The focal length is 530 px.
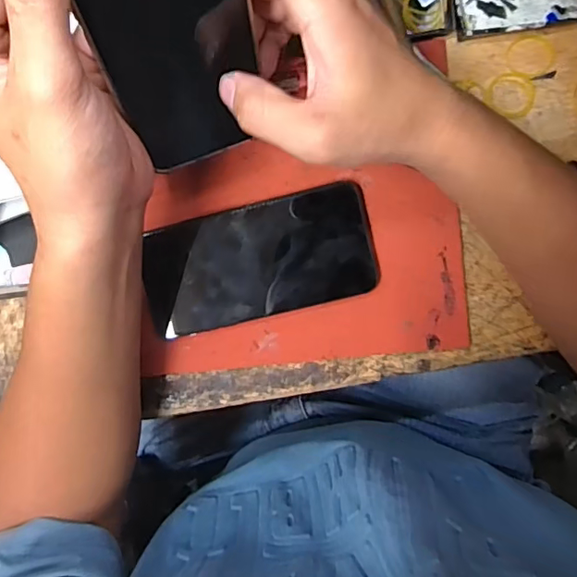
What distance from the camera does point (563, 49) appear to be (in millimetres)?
336

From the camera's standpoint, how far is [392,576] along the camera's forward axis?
290 millimetres

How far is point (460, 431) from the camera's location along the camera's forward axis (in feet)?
1.64

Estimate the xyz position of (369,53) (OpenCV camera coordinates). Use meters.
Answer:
(0.036, -0.105, 0.232)

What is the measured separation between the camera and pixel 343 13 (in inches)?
8.76

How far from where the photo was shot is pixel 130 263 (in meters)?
0.27

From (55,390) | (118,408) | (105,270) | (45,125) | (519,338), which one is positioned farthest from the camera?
(519,338)

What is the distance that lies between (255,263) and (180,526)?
19.7 centimetres

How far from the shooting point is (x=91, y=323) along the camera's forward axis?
0.27 meters

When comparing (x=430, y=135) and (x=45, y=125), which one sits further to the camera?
(x=430, y=135)

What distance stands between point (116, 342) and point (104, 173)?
11.2cm

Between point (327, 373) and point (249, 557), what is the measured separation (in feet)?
0.42

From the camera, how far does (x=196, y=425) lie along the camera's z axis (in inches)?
22.07

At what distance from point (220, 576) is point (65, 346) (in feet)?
0.56

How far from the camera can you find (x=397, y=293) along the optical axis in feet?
1.19

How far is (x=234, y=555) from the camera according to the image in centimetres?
34.8

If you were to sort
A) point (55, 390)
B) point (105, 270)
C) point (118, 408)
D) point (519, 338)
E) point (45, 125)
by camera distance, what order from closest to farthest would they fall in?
point (45, 125), point (105, 270), point (55, 390), point (118, 408), point (519, 338)

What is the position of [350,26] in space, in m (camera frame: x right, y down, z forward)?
(0.027, -0.114, 0.225)

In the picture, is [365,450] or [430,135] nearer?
[430,135]

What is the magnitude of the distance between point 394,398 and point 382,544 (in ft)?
0.72

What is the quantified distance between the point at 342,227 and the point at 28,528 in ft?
0.88

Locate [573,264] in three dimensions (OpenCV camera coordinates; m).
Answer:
(0.151, -0.013, 0.287)

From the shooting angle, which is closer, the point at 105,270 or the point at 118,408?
the point at 105,270
